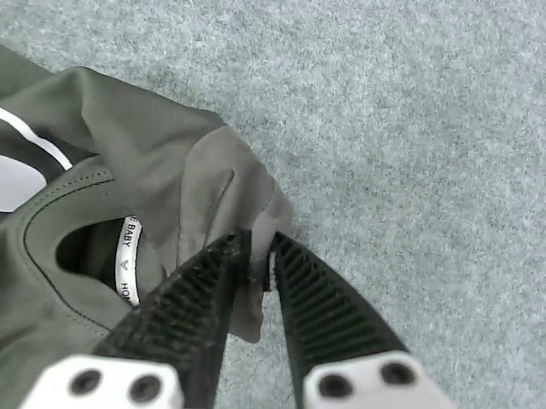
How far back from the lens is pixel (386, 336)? ~9 cm
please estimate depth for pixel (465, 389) ~25 cm
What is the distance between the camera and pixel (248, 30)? ~23 cm
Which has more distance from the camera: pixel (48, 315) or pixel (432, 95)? pixel (432, 95)
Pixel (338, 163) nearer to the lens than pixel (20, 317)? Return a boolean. false
